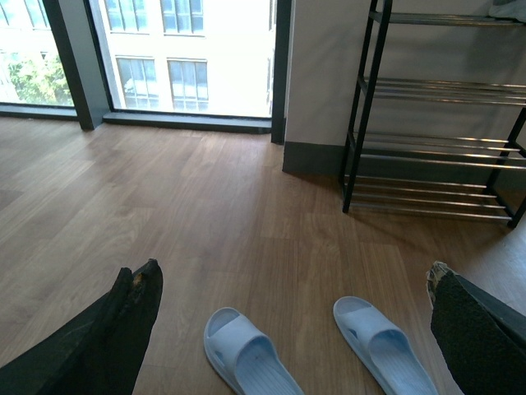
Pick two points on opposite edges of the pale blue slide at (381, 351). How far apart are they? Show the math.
Real size ≈ 8.7 cm
Opposite edges: (365, 364), (404, 334)
Size in the image = √((404 - 365)² + (364 - 334)²) = 49 px
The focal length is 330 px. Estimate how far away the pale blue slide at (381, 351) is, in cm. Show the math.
Distance from the camera = focal length · real size / size in the image = 330 · 8.7 / 49 = 58.6 cm
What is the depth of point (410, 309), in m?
0.69
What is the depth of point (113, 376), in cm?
7.3
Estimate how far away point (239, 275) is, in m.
0.76
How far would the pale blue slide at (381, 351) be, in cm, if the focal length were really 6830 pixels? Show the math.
Distance from the camera = focal length · real size / size in the image = 6830 · 8.7 / 49 = 1212.7 cm
